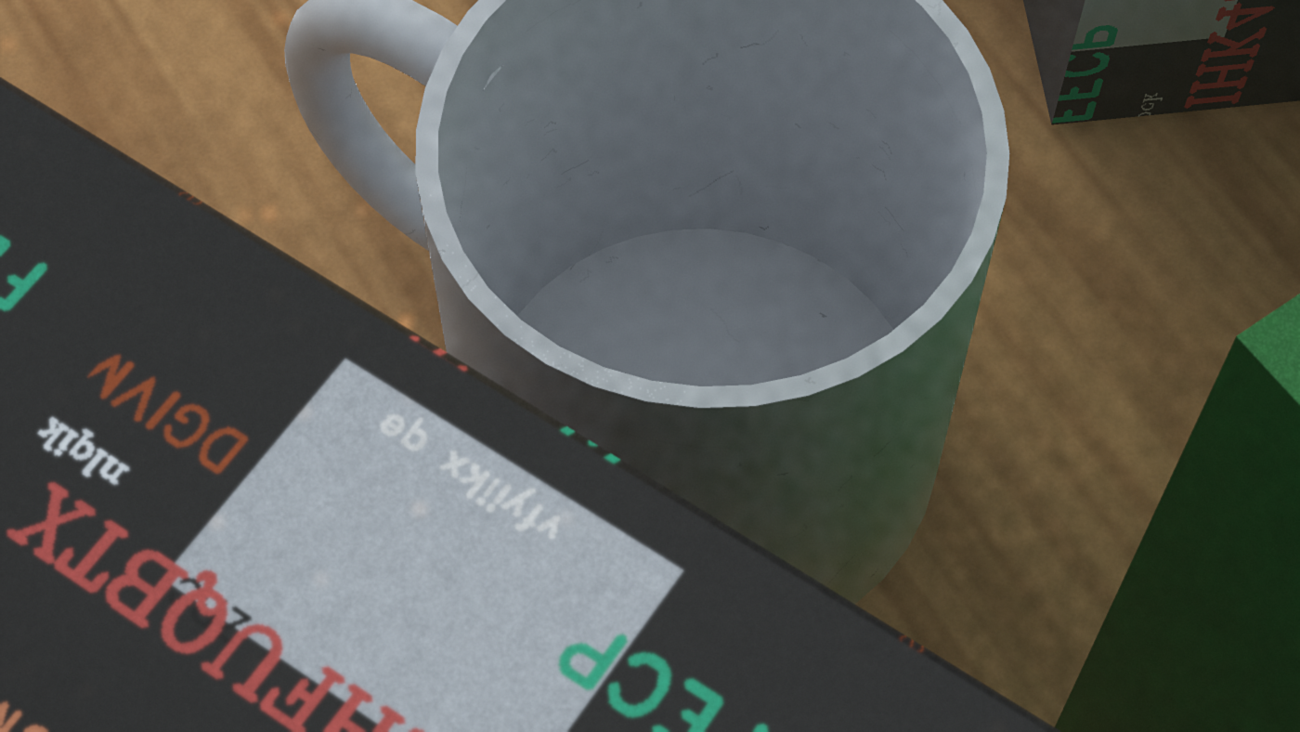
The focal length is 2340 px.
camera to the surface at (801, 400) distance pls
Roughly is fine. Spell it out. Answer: thirty centimetres
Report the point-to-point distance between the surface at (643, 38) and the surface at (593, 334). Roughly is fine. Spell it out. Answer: six centimetres
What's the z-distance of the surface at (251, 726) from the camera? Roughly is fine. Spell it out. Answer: fifteen centimetres
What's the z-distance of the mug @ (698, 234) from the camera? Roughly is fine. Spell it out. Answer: forty centimetres
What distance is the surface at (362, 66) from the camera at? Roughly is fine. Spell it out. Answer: forty-two centimetres
